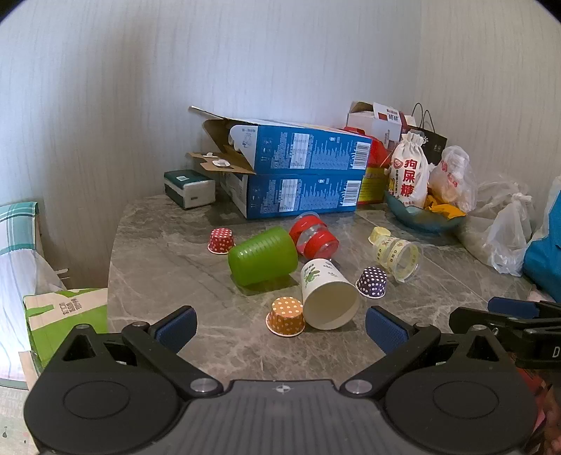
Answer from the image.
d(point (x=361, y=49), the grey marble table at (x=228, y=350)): 98.0 centimetres
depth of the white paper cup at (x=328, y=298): 28.7 centimetres
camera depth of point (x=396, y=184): 58.1 centimetres
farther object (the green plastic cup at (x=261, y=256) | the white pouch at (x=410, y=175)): the white pouch
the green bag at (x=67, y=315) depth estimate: 32.5 centimetres
